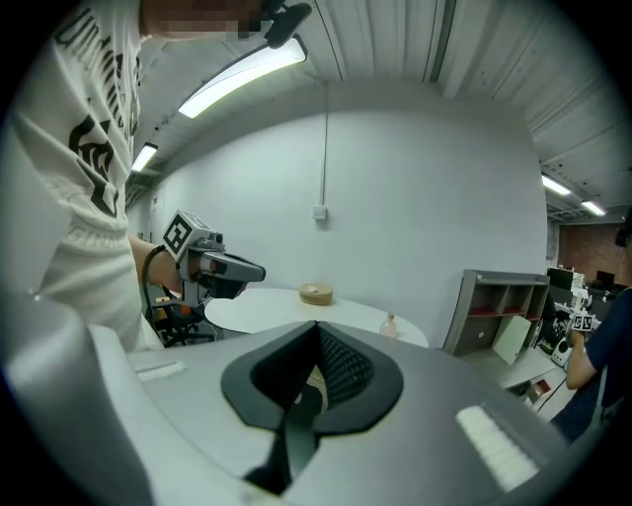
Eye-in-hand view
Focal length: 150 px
Input: The spot at pixel <329, 278> is how far from the camera in mm?
Output: 1066
Input: Of the spot at pixel <393, 223> and the spot at pixel <204, 139>, which one is farther from the camera?
Output: spot at pixel <204, 139>
Input: What's the depth of the spot at pixel <265, 324> in this frame in mm?
Output: 652
Input: Camera distance of the spot at pixel <271, 151> in mm?
Output: 1171
Input: Tell me the distance from the camera to the spot at pixel <199, 180>. In mm, please.
Output: 1548
Input: From where this photo was taken, how far away is the spot at pixel <196, 178> in mm?
Output: 1587
